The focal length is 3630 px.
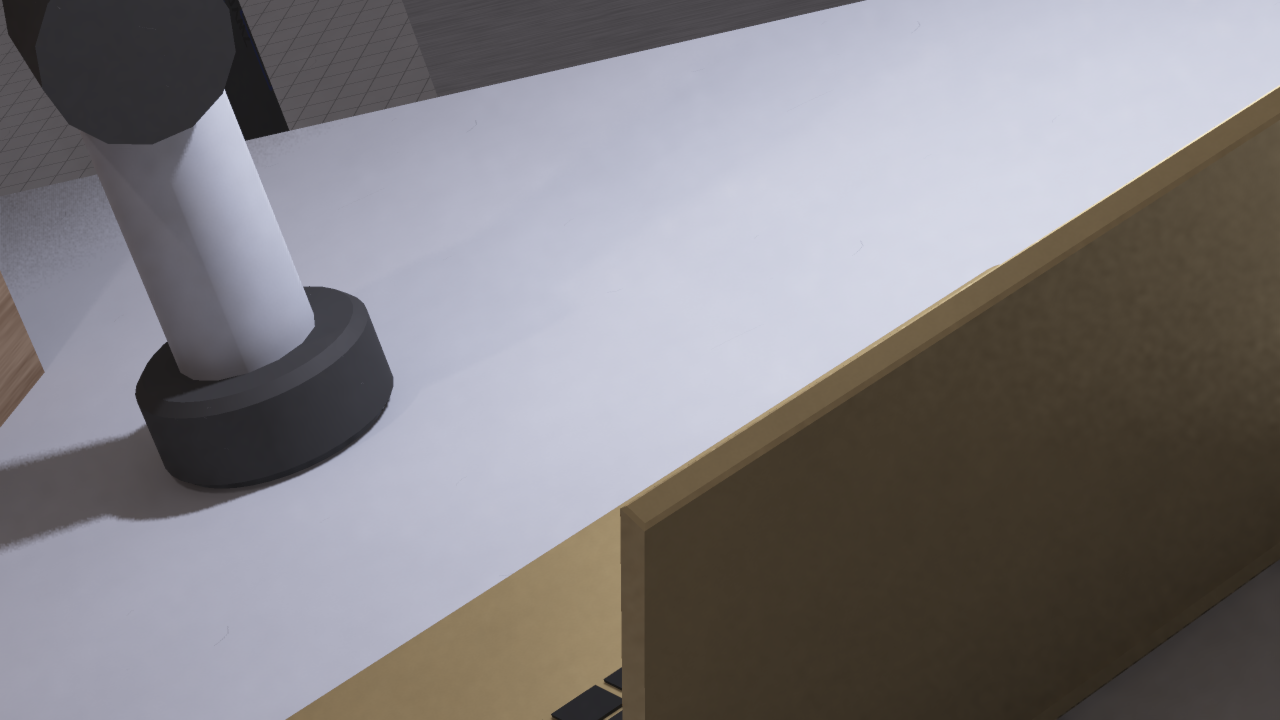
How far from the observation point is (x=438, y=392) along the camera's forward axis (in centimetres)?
126.1

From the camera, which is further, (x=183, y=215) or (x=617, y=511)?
(x=183, y=215)

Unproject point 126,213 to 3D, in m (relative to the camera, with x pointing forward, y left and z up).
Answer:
(1.218, 0.172, 0.049)

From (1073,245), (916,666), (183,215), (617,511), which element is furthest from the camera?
(183,215)

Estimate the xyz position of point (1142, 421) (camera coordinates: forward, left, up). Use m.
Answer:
(0.886, -0.123, -0.015)

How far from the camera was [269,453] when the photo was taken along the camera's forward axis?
4.040ft

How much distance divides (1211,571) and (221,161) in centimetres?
39.9

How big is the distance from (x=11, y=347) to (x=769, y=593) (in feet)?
2.030

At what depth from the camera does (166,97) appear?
46.63 inches

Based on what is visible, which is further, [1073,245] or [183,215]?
[183,215]

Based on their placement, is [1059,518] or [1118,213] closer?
[1118,213]

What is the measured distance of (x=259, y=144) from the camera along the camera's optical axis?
153.2 centimetres

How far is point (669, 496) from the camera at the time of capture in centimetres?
76.3

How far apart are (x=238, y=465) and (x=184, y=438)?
2.1 cm

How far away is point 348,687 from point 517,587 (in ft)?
0.199

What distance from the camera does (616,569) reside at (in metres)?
1.084

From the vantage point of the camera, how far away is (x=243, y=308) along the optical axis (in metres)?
1.229

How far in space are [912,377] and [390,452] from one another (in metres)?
0.460

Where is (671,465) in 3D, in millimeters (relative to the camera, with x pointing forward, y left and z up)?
(1158, -10, -34)

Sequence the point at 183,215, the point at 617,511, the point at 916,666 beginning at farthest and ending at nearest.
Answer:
the point at 183,215 → the point at 617,511 → the point at 916,666

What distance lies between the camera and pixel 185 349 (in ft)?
4.068

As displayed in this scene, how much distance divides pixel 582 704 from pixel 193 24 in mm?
291

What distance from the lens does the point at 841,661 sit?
2.811 feet
